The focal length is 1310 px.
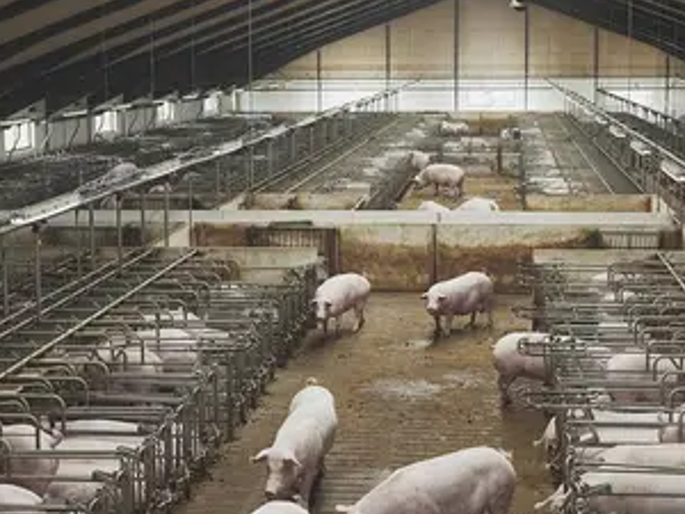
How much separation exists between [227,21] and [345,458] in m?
25.1

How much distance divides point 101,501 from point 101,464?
1.21 m

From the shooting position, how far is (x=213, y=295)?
50.4ft

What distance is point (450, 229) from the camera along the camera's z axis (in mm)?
20138

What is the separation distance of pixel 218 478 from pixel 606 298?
18.1 ft

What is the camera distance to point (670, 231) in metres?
19.3

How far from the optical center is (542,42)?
5330cm

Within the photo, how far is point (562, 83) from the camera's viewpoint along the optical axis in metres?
53.1

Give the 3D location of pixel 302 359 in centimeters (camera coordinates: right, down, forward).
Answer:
(-49, 127, 1620)

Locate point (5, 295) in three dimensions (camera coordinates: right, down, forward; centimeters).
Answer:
(-355, 41, 1389)

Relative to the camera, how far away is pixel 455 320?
18.5 metres

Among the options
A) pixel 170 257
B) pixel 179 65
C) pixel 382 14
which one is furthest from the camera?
pixel 382 14

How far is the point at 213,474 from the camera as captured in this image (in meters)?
11.7

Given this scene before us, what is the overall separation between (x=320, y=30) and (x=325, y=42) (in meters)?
3.50

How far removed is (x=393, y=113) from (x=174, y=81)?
10.8m

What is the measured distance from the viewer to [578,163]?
99.1 ft

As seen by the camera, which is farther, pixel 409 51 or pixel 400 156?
pixel 409 51

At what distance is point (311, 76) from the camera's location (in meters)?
55.3

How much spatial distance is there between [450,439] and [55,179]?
1478 cm

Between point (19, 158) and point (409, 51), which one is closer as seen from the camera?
point (19, 158)

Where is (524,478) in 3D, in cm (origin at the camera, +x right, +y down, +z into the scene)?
(164, 200, 1181)

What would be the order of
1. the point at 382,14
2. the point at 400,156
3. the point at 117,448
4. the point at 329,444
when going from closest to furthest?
1. the point at 117,448
2. the point at 329,444
3. the point at 400,156
4. the point at 382,14
